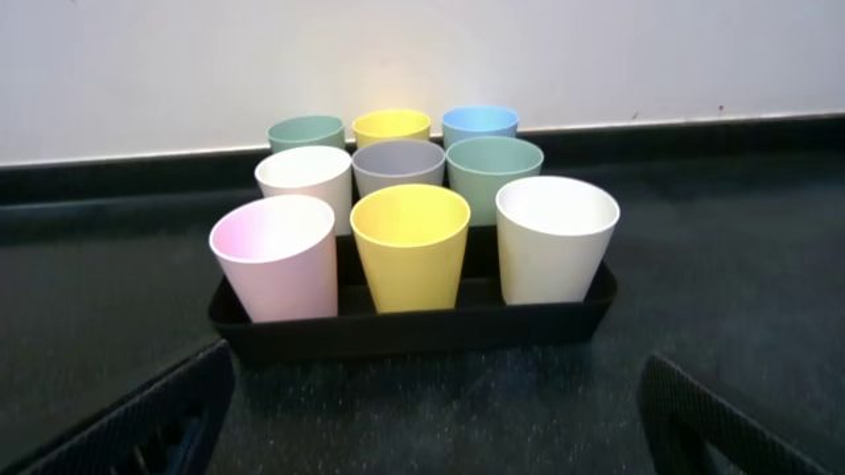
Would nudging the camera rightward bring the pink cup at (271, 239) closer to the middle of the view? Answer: No
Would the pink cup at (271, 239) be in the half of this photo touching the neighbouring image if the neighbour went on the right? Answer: No
